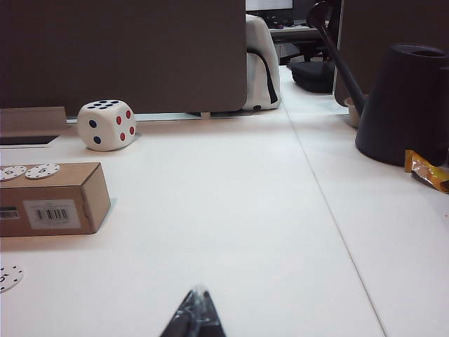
Query: Distance between end-effector fingertips and the rectangular box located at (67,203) (m)?
Result: Distance is 0.328 meters.
